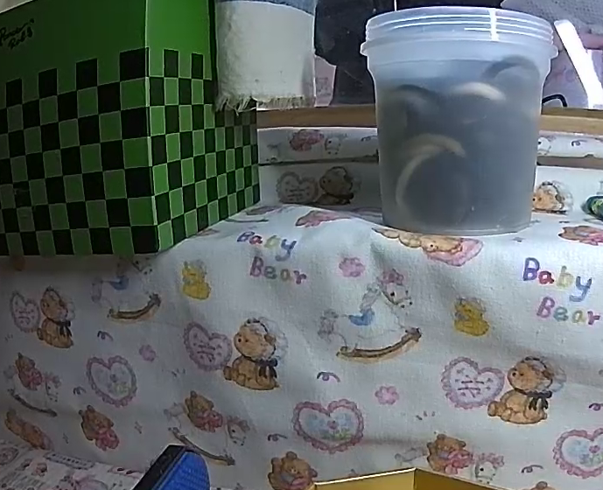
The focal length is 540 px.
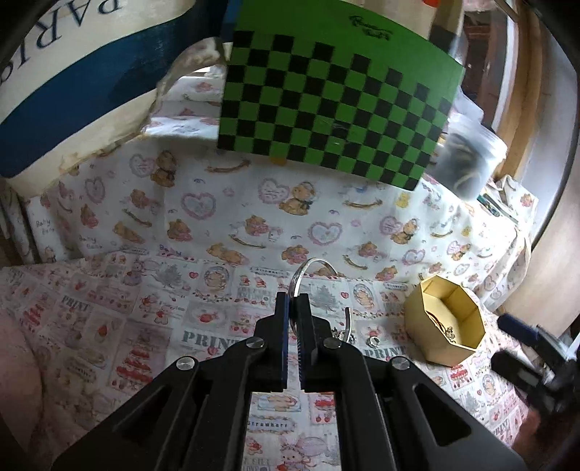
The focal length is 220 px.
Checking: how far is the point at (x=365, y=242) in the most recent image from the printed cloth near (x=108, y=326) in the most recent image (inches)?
11.3 inches
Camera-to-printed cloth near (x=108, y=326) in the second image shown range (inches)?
5.9 inches
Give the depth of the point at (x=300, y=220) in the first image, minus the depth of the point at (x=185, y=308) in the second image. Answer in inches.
3.4 inches
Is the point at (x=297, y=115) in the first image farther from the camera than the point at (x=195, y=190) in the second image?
Yep
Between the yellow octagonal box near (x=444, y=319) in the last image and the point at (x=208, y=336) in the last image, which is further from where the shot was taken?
The yellow octagonal box near (x=444, y=319) in the last image
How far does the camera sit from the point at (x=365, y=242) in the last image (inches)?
9.5 inches
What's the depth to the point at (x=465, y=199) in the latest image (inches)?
8.8 inches
